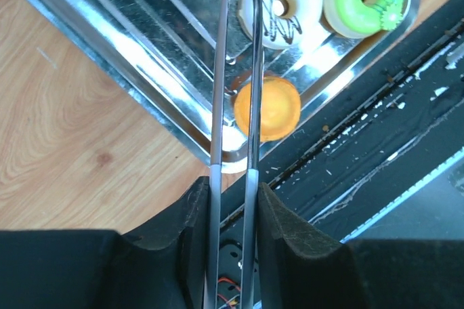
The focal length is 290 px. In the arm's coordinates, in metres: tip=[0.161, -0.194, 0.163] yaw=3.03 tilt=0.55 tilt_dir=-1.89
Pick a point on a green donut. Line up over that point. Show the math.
Green donut: pixel (368, 19)
Spot straight below the gripper: (217, 117)
Gap right in the image ≈ 0.125 m
Gap up in the image ≈ 0.090 m
Image right, in the arm's axes = (cos(yaw), sin(yaw)) = (cos(3.03), sin(3.03)) = (-0.994, 0.111)
Image up, in the arm's axes = (-sin(yaw), cos(yaw)) = (-0.111, -0.994)
Move = gap right × image right + gap up × image up = 0.125 × (-0.994, 0.111) + 0.090 × (-0.111, -0.994) = (-0.134, -0.076) m
Target = tip + move = (0.161, -0.194) + (-0.134, -0.076) = (0.027, -0.270) m
Distance to move = √((-0.134)² + (-0.076)²) = 0.154 m
Lined up to begin with (within 0.02 m)? 0.154 ≥ 0.02, so no
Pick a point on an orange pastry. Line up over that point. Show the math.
Orange pastry: pixel (280, 112)
Spot straight below the gripper: (217, 117)
Gap right in the image ≈ 0.057 m
Gap up in the image ≈ 0.009 m
Image right, in the arm's axes = (cos(yaw), sin(yaw)) = (cos(3.03), sin(3.03)) = (-0.994, 0.111)
Image up, in the arm's axes = (-sin(yaw), cos(yaw)) = (-0.111, -0.994)
Move = gap right × image right + gap up × image up = 0.057 × (-0.994, 0.111) + 0.009 × (-0.111, -0.994) = (-0.058, -0.003) m
Target = tip + move = (0.161, -0.194) + (-0.058, -0.003) = (0.103, -0.197) m
Distance to move = √((-0.058)² + (-0.003)²) = 0.058 m
Lined up to begin with (within 0.02 m)? 0.058 ≥ 0.02, so no
